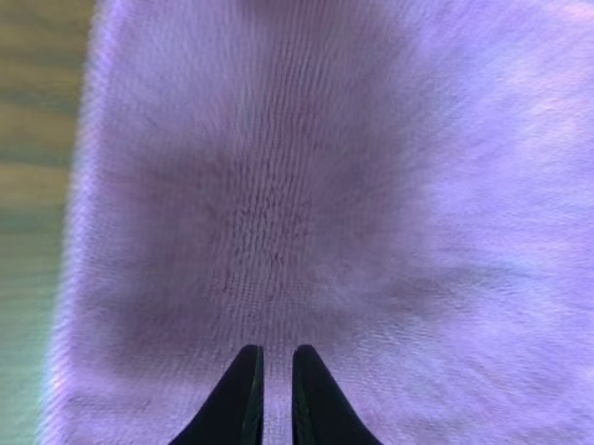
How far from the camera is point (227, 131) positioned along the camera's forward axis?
0.372 ft

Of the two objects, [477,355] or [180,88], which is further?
[477,355]

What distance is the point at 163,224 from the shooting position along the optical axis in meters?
0.111

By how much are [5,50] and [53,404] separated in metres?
0.100

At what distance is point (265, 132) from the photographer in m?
0.115

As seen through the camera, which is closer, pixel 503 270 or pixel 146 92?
pixel 146 92

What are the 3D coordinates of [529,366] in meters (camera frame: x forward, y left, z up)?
(0.136, -0.077, -0.048)

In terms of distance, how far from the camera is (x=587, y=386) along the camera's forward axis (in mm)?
142

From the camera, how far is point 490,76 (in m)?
0.129

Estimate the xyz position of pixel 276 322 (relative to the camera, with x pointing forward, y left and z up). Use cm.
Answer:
(11.8, 0.6, -2.9)

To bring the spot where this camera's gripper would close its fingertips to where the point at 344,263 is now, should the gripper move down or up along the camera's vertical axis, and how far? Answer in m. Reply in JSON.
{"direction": "up", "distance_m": 0.022}

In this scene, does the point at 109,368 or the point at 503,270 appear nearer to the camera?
the point at 109,368

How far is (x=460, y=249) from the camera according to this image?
0.129m

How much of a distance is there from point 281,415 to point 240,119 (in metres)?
0.089

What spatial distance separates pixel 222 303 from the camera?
0.377 feet

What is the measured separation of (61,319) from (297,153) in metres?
0.082

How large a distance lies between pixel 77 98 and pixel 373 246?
3.75 inches

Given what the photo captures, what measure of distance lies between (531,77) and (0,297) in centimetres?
17.4

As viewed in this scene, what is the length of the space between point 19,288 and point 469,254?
0.134m

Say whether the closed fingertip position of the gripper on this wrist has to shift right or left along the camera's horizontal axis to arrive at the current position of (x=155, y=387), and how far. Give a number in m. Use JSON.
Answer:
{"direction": "left", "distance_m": 0.035}

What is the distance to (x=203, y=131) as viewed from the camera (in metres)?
0.112

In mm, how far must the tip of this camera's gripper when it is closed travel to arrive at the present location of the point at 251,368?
18

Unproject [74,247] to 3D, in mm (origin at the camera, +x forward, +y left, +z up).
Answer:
(109, 62, -7)

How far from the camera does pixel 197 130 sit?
0.112 metres

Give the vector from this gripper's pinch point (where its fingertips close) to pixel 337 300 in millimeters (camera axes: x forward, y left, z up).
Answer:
(27, -18, 10)
